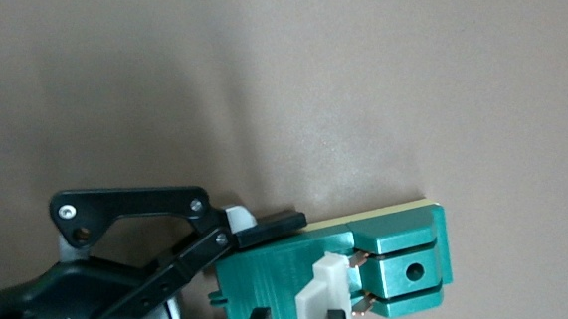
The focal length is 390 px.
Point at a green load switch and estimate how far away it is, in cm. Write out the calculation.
Pixel: (284, 261)
Edges: (211, 300), (448, 250)
Size in the image = √((448 − 211)² + (300 − 250)²) = 242 px
Actual size ≈ 12.3 cm
Depth = focal length × actual size ÷ size in the image = 390 × 12.3 ÷ 242 = 19.8 cm
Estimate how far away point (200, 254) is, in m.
0.17
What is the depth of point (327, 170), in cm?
21.3
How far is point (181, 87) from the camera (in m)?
0.20
